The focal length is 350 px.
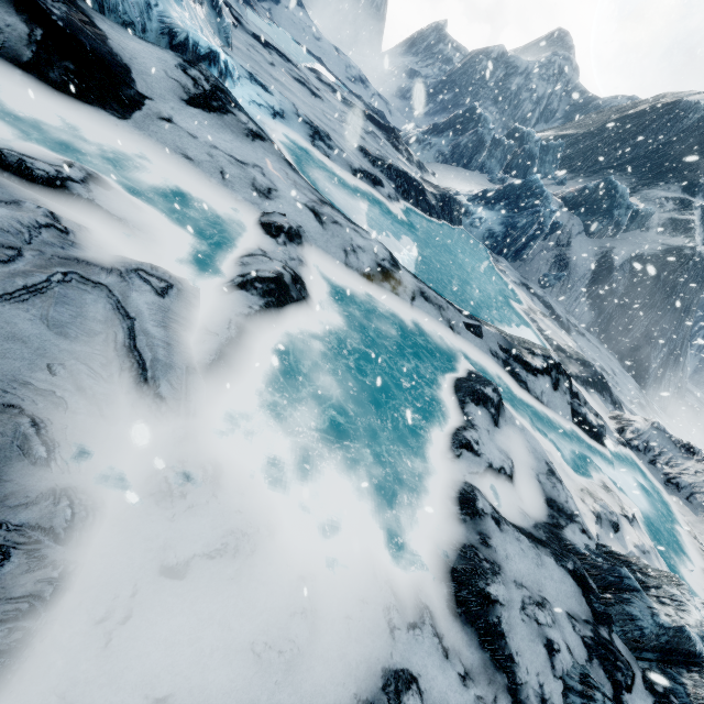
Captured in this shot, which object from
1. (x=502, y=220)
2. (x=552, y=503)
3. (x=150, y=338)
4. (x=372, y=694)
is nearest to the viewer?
(x=372, y=694)

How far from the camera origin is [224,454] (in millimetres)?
3426

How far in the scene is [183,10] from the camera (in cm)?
1055

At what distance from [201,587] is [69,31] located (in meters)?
8.19

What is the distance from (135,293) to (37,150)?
261cm

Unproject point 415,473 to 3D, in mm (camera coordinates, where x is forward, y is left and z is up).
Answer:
(5168, -929, -1785)

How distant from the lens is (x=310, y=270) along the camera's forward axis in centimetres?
677

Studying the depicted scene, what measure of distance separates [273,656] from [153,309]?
3271 mm

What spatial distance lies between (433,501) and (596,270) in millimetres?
34161

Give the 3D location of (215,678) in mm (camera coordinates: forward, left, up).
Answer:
(2307, 897, -2137)

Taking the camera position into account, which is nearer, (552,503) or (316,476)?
(316,476)

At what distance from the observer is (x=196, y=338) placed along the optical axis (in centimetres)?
404

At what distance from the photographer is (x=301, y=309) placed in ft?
18.6

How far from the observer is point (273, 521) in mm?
3271

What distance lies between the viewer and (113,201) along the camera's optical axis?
4578mm

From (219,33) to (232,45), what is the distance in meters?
2.25

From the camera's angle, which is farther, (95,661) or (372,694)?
(372,694)

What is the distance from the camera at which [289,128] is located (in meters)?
12.8

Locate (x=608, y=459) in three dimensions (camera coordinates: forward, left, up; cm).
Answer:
(1126, -821, -343)

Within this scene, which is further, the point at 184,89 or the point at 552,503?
the point at 184,89

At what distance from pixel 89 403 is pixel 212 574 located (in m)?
1.69

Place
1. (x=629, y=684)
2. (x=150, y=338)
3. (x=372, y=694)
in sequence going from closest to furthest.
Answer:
(x=372, y=694) → (x=150, y=338) → (x=629, y=684)

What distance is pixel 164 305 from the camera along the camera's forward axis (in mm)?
3863
